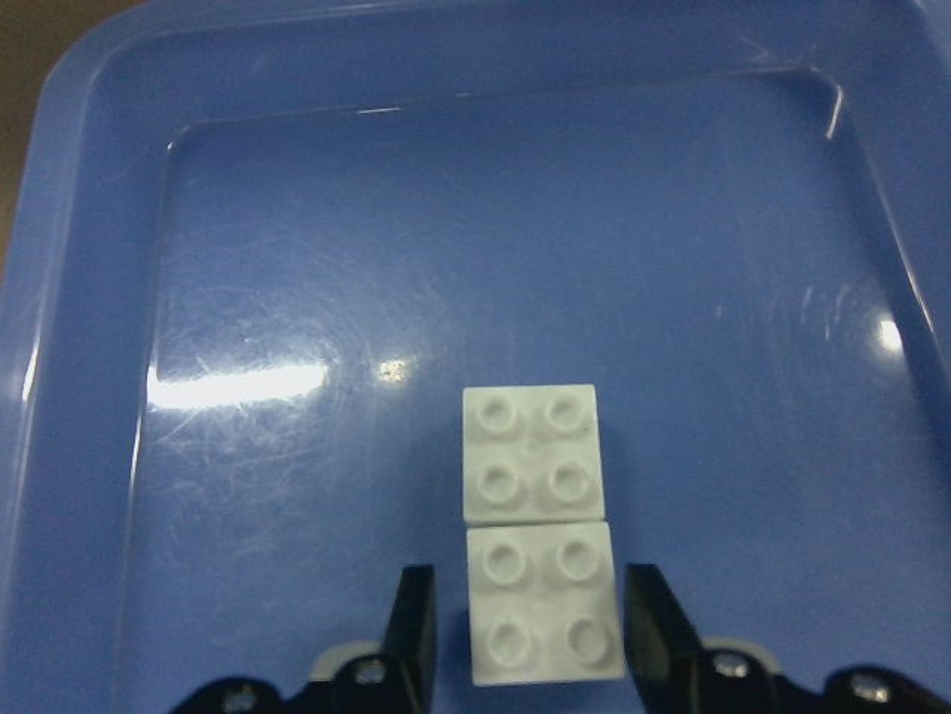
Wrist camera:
horizontal and vertical end effector correction for the blue tray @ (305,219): left by 6 cm, up by 9 cm
the blue tray forward separation from the gripper tips along the tool axis: 6 cm
